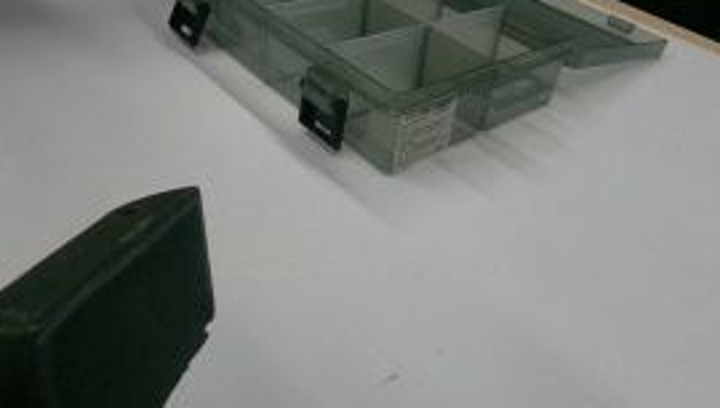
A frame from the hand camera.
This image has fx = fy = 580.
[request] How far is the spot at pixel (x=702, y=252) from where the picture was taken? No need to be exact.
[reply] Approx. 0.23 m.
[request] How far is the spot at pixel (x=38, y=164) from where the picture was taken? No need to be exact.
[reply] Approx. 0.24 m.
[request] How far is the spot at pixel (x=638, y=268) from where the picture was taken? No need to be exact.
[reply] Approx. 0.22 m.
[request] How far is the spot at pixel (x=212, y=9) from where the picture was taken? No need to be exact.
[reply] Approx. 0.32 m.
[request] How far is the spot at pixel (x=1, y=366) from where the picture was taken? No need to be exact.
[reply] Approx. 0.06 m.
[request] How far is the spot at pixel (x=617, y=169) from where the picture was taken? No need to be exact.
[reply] Approx. 0.27 m.
